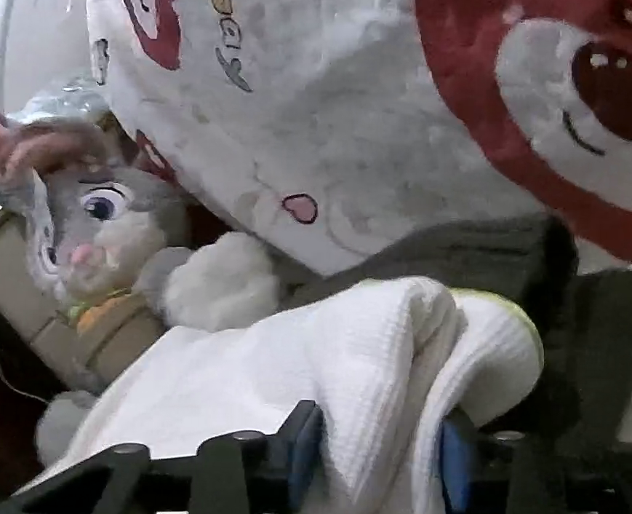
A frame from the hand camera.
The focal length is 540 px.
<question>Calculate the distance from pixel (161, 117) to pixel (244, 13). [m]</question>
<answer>0.229 m</answer>
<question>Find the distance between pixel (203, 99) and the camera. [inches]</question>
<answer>20.3 in</answer>
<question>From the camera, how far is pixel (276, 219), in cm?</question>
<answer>49.3 cm</answer>
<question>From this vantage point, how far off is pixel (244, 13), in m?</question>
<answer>0.380 m</answer>
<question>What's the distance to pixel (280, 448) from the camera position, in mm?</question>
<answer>98 mm</answer>
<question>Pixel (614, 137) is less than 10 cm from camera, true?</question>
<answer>No</answer>
